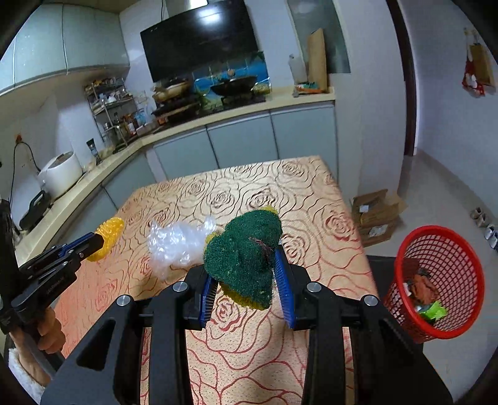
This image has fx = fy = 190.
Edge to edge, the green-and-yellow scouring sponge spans 4cm.
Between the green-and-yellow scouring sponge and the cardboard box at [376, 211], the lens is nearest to the green-and-yellow scouring sponge.
